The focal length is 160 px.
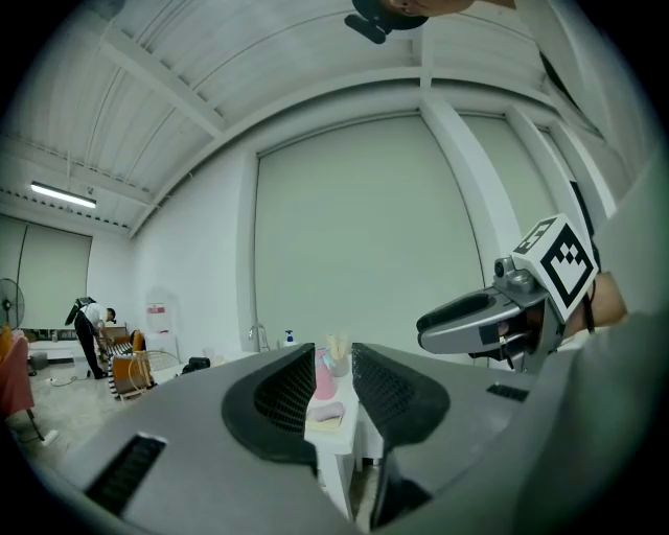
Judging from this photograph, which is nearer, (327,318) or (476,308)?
(476,308)

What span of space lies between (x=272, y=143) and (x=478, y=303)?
188.4cm

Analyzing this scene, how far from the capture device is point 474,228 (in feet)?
2.719

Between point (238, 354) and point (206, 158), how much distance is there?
2238 mm

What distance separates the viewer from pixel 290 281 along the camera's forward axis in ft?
3.505

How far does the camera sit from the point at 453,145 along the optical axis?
777mm

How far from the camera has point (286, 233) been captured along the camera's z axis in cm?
112.9

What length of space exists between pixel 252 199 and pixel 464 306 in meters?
1.539

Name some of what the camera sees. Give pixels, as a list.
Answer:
- soap [325, 414]

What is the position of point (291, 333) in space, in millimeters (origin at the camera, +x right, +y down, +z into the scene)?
(-236, 362, 796)

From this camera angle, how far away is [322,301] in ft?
3.266

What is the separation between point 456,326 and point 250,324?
1222 millimetres

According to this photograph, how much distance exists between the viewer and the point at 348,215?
1033mm

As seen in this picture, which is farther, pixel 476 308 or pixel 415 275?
pixel 415 275

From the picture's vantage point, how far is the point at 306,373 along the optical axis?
100mm

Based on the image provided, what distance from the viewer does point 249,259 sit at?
113.6cm

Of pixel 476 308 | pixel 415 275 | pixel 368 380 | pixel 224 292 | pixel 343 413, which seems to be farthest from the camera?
pixel 224 292

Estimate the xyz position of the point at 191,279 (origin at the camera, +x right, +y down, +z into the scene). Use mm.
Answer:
(-1329, 118, 1169)
